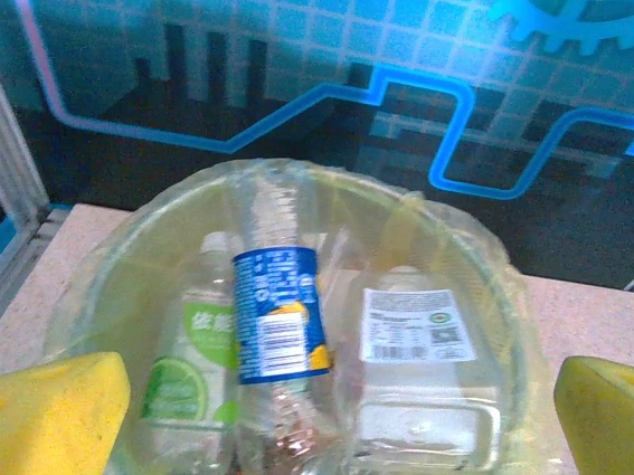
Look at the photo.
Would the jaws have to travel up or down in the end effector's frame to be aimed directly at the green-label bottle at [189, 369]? In the gripper frame, pointing straight at the green-label bottle at [189, 369] requires the gripper to move down.
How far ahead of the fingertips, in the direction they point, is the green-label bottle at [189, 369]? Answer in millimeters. Still 124 mm.
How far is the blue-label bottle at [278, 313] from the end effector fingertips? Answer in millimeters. It measures 164 mm.
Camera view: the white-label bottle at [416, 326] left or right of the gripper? Hmm, right.
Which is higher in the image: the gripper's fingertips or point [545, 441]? In the image, the gripper's fingertips appear higher than point [545, 441].
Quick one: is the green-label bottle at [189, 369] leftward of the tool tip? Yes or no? Yes
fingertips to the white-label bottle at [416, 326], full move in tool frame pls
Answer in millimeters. Move 45 mm right, 104 mm down and 135 mm forward.
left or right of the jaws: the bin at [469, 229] Confirmed: right.
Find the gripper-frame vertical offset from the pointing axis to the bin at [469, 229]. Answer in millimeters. The up/down offset of the bin at [469, 229] from the tool axis, in the gripper's own frame, is 85 mm down.
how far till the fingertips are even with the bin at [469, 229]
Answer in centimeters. Looks like 22.4 cm.
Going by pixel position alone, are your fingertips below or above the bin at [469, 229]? The fingertips appear below the bin at [469, 229] in the picture.
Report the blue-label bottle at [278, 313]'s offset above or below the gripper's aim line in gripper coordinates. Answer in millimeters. The TCP, moving up or down in gripper coordinates to center on the blue-label bottle at [278, 313], needs to go 91 mm down.
